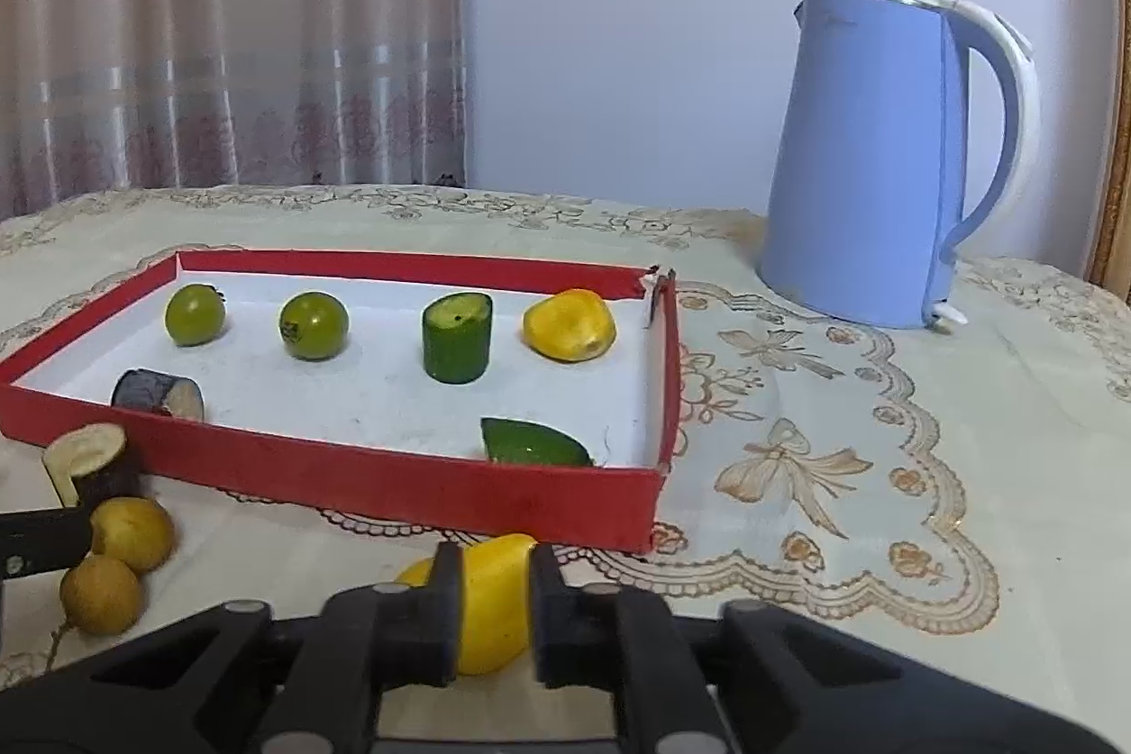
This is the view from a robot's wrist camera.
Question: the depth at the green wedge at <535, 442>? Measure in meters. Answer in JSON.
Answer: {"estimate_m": 0.230}

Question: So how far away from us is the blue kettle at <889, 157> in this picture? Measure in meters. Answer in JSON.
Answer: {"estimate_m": 0.357}

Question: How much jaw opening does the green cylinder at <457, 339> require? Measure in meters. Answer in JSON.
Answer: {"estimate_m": 0.032}

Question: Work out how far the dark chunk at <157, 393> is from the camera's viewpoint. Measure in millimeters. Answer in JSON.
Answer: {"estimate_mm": 245}

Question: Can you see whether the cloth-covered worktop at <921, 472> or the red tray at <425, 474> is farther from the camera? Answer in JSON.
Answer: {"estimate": "cloth-covered worktop"}

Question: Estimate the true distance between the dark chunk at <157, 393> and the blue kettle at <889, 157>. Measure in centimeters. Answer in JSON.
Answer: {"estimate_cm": 43.0}

